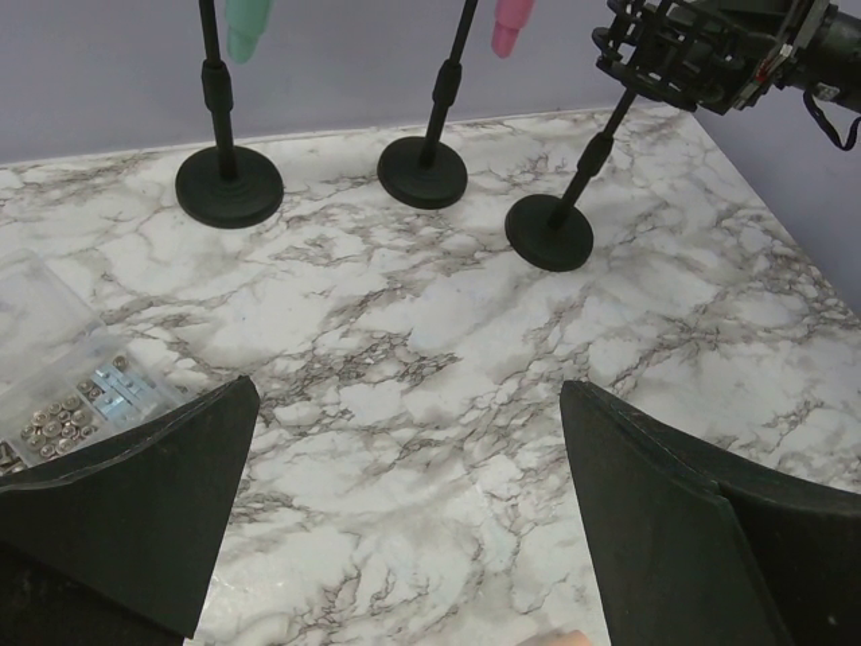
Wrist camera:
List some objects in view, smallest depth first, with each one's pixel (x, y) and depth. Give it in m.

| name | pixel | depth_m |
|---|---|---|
| clear plastic organizer box | [67, 384] | 0.432 |
| black round-base stand | [256, 194] | 0.559 |
| black round-base stand | [549, 233] | 0.623 |
| black round-base stand | [419, 172] | 0.623 |

